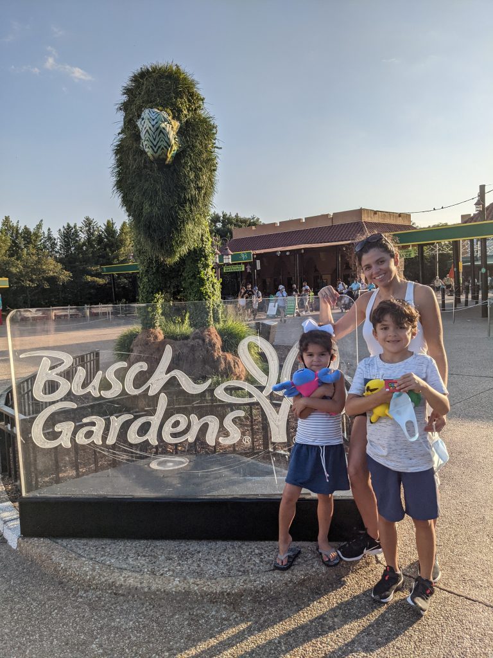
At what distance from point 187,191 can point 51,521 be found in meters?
3.76

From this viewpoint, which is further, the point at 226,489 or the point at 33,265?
the point at 33,265

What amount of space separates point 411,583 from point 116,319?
2293 millimetres

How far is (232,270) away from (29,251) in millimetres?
14926

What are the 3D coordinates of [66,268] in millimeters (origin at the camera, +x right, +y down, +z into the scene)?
(-13983, -4661, 35219)

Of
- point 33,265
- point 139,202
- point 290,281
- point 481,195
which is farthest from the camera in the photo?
point 290,281

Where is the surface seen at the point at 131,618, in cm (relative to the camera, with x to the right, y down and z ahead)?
(-52, 130, 204)

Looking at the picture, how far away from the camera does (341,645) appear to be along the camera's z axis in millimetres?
1837

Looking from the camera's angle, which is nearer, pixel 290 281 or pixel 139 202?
pixel 139 202

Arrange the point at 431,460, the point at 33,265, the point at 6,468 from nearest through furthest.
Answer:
1. the point at 431,460
2. the point at 6,468
3. the point at 33,265

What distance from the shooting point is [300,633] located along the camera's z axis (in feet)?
6.26

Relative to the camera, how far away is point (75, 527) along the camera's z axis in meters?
2.68

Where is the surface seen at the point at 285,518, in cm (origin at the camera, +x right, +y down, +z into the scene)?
(20, 97, 232)

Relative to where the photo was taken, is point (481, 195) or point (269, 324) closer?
point (269, 324)

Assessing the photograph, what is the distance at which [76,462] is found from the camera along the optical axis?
9.30ft

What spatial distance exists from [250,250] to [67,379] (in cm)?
3099

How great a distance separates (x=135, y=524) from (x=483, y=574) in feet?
6.09

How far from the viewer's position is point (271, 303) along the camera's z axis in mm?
3221

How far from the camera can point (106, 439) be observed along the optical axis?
111 inches

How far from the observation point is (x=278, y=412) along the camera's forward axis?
2773mm

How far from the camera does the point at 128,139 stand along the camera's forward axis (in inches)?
211

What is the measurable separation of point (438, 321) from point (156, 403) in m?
1.67

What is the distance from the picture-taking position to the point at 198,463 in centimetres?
286
